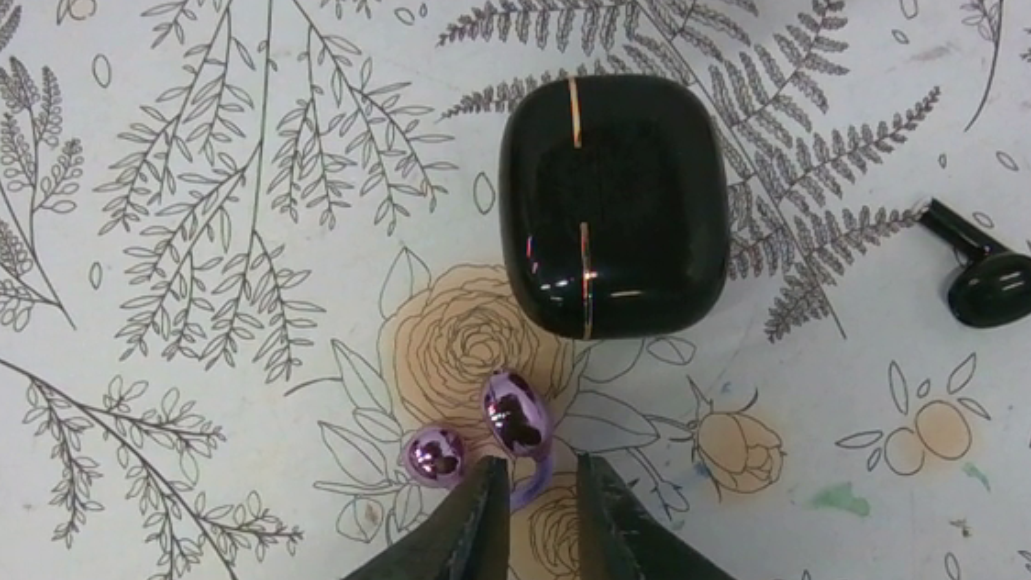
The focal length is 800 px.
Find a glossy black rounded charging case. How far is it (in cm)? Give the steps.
Position in the image: (615, 232)
Endpoints: (605, 75), (622, 337)
Size in the image = sqrt((622 - 605)^2 + (337 - 75)^2) = 263 px
Real size: about 5.2 cm
Distance = focal length * real size / size in the image = 800 * 5.2 / 263 = 15.8 cm
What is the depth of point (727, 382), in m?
0.168
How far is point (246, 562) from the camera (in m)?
0.159
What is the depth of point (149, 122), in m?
0.174
